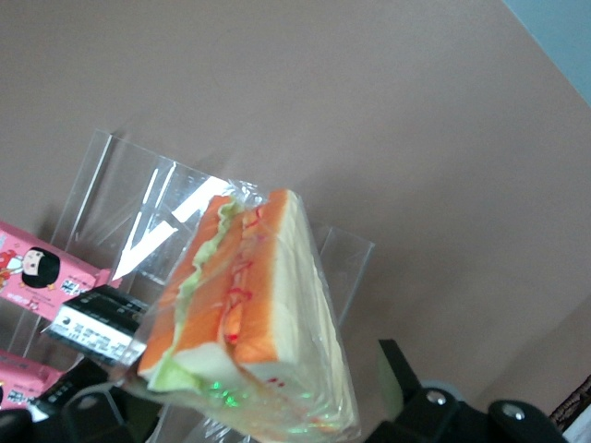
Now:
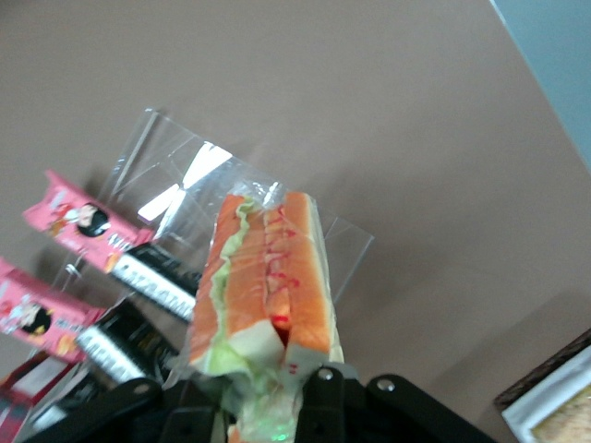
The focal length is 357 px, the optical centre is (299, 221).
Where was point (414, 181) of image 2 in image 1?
[413, 174]
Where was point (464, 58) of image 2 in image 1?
[448, 30]
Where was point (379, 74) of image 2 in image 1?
[356, 60]
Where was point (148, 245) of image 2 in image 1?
[100, 290]
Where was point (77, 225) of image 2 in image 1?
[21, 276]
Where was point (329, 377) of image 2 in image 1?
on the gripper
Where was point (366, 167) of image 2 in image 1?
[356, 166]
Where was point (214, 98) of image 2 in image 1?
[174, 111]
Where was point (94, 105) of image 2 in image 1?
[39, 136]
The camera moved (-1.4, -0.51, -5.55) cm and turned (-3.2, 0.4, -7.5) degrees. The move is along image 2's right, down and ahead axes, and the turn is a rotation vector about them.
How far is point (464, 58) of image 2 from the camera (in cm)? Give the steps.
Match in image 1: (448, 30)
Lens distortion: small
Without the rotation = (448, 30) rotated by (3.2, -0.4, 7.5) degrees = (475, 26)
Shift in y = 26 - 58 = -32 px
Pixels from centre = 26 - 221 = -195 px
Depth = (focal length * move down - pixels from centre * move ahead) / shift = (357 * (-0.51) - (-195) * (-5.55)) / (-32) = (-182.07 - 1082.25) / (-32) = -1264.32 / (-32) = 39.5 cm
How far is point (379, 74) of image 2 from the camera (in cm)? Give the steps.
Match in image 1: (356, 60)
Lens distortion: small
Without the rotation = (356, 60) rotated by (3.2, -0.4, 7.5) degrees = (377, 45)
Shift in y = 45 - 74 = -29 px
Pixels from centre = 45 - 221 = -176 px
Depth = (focal length * move down - pixels from centre * move ahead) / shift = (357 * (-0.51) - (-176) * (-5.55)) / (-29) = (-182.07 - 976.8) / (-29) = -1158.87 / (-29) = 40.0 cm
